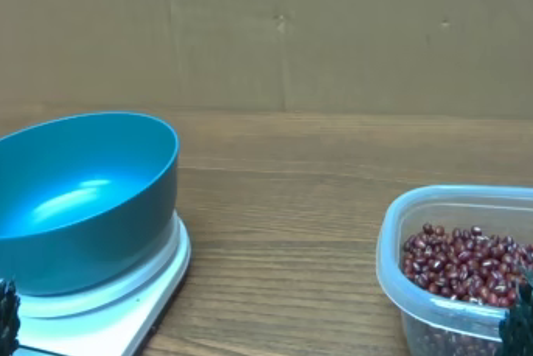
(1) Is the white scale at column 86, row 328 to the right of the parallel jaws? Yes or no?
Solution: no
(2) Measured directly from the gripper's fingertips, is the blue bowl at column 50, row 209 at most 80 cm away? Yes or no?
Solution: yes
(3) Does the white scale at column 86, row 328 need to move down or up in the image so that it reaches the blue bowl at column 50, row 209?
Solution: up
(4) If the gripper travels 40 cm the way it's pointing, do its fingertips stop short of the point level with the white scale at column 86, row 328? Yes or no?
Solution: no
